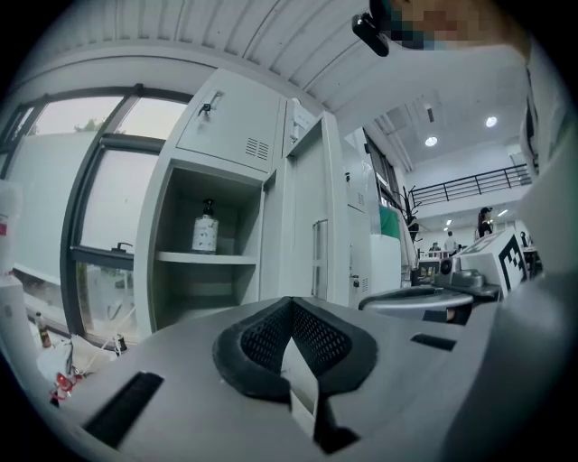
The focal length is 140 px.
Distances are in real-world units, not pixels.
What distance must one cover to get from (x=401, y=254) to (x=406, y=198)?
827 mm

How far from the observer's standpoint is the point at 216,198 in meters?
0.49

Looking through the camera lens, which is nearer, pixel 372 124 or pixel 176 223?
pixel 176 223

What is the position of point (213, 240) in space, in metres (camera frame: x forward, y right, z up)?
(0.372, -0.226, -0.034)

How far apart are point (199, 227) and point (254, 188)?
20.3cm

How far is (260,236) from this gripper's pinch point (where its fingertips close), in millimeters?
250

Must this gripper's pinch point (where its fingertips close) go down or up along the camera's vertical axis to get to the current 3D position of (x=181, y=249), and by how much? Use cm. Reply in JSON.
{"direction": "down", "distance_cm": 3.3}

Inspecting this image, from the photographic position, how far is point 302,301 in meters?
0.10

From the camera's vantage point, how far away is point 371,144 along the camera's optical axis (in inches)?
144.76

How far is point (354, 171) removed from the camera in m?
0.69

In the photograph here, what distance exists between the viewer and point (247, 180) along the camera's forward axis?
0.35m

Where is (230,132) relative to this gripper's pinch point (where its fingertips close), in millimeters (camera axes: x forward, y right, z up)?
(210, -176, 329)

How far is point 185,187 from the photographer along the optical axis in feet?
1.19

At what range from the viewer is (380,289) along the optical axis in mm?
636

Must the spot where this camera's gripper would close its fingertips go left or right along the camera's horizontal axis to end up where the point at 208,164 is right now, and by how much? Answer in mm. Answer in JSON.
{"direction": "left", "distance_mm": 205}

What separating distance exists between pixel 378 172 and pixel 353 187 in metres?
4.05

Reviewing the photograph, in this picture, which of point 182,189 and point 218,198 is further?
point 218,198

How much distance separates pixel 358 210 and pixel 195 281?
858 mm

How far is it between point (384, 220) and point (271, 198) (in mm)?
1410

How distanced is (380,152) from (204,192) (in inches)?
228.39

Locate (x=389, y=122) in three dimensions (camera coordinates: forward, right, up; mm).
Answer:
(2999, 3098, 3331)

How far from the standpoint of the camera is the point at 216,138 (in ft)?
0.97

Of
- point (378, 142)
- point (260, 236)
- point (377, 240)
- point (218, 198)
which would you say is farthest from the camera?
point (378, 142)

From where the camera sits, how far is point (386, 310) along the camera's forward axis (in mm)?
91

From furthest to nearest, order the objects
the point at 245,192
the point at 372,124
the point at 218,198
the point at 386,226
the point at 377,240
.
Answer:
1. the point at 372,124
2. the point at 386,226
3. the point at 377,240
4. the point at 218,198
5. the point at 245,192

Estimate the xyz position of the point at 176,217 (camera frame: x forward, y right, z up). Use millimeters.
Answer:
(454, -455, 45)
